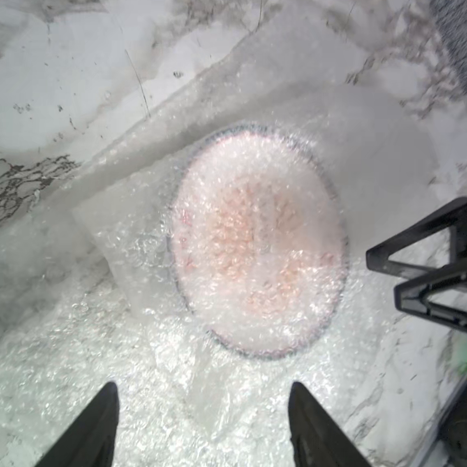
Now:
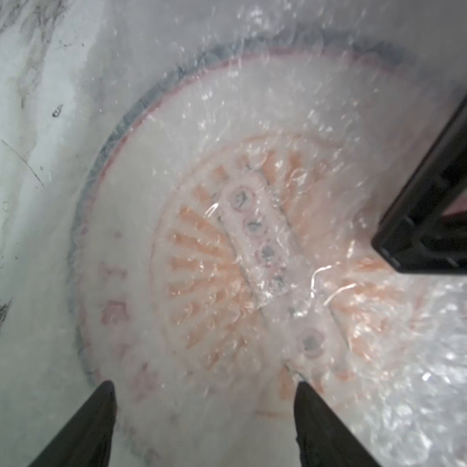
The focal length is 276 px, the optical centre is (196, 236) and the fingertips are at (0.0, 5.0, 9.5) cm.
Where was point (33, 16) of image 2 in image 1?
[185, 4]
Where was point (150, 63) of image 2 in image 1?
[246, 107]
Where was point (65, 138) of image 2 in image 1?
[178, 95]
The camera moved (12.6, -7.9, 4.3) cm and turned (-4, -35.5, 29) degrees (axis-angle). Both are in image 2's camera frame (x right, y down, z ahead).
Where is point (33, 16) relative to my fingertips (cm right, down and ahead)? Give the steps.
In image 1: (185, 4)
Lens distortion: small
Corrected for the turn = (185, 4) rotated by (4, 35.5, -29) degrees = (230, -46)
Disparity in x = 230 - 33 = 197 px
Pixels from centre = 230 - 196 = 34 px
Depth = (focal length × move right - pixels from centre × move ahead) / disparity = (276 × 12.6 - 34 × 4.3) / 197 = (3477.6 - 146.2) / 197 = 3331.4 / 197 = 16.9 cm
Right of the camera ≈ -10.0 cm
Down from the camera ≈ -12.7 cm
Offset = (right, down, depth) - fingertips = (-10.0, -12.7, 16.9) - (0.0, 5.0, 9.5) = (-10.0, -17.7, 7.4) cm
Is that point where the fingertips would close? no
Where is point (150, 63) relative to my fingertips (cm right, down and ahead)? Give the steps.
In image 1: (246, 107)
Lens distortion: small
Corrected for the turn = (246, 107) rotated by (4, 35.5, -29) degrees = (359, -20)
Disparity in x = 359 - 150 = 209 px
Pixels from centre = 359 - 196 = 163 px
Depth = (focal length × move right - pixels from centre × move ahead) / disparity = (276 × 12.6 - 163 × 4.3) / 209 = (3477.6 - 700.9) / 209 = 2776.7 / 209 = 13.3 cm
Right of the camera ≈ -2.2 cm
Down from the camera ≈ -7.9 cm
Offset = (right, down, depth) - fingertips = (-2.2, -7.9, 13.3) - (0.0, 5.0, 9.5) = (-2.2, -12.9, 3.8) cm
Is that point where the fingertips would close? no
